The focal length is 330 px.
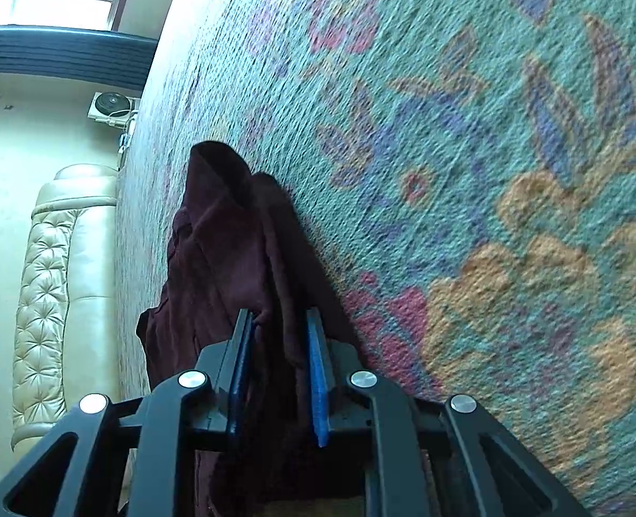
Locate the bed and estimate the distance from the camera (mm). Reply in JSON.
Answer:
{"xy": [493, 106], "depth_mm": 84}

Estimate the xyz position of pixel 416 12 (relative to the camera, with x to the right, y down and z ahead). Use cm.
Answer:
(4.5, -10.0, 10.3)

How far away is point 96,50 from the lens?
6.670ft

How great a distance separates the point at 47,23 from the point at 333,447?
3847mm

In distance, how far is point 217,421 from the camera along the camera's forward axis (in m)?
0.07

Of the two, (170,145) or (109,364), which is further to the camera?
(109,364)

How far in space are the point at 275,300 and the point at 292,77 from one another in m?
0.14

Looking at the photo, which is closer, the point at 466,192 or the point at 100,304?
the point at 466,192

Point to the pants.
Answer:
[229, 254]

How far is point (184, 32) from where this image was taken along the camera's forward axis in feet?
1.85

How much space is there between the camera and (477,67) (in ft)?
0.28

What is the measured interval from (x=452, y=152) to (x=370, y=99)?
50mm

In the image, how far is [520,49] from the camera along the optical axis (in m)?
0.07

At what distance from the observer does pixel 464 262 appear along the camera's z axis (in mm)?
95

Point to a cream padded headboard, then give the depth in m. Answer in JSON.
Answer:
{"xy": [60, 296], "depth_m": 1.269}

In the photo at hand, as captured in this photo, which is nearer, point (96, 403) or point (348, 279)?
point (96, 403)

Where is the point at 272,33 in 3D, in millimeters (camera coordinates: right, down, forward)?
(-30, -172, 206)

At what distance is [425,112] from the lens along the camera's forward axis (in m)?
0.11

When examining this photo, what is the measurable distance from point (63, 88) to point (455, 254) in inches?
147.21

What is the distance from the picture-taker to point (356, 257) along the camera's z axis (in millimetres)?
135
